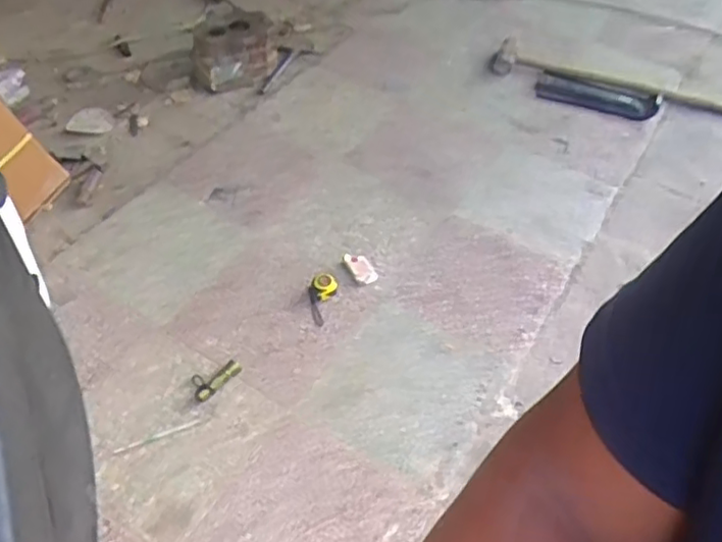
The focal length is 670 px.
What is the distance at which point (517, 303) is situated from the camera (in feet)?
5.608

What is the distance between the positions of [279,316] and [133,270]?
474 millimetres

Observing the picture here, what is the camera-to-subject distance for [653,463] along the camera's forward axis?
10.99 inches

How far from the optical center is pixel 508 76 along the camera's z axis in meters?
2.257

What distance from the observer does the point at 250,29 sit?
233.5 centimetres

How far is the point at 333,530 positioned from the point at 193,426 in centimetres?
39.5

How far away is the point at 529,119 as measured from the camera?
7.156 feet

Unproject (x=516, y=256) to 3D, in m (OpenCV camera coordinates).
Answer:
(0.420, -0.040, 1.798)

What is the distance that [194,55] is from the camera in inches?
95.91

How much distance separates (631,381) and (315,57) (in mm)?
2467

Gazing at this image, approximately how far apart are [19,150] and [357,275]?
0.959 meters

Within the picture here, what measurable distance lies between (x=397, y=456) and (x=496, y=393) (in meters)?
0.281

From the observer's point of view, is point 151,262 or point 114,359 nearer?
point 114,359

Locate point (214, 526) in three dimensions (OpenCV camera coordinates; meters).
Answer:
(-0.296, 0.516, 1.344)

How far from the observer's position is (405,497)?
1.392m

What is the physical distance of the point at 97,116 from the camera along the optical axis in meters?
2.212

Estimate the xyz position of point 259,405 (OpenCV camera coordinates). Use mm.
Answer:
(-231, 308, 1517)

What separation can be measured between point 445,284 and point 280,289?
430 mm

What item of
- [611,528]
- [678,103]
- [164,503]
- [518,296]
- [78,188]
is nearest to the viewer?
[611,528]

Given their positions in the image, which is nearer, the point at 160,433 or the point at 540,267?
the point at 160,433

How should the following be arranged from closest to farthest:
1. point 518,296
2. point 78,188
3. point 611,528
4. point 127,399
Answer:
point 611,528 < point 127,399 < point 518,296 < point 78,188

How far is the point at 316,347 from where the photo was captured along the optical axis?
5.307 ft
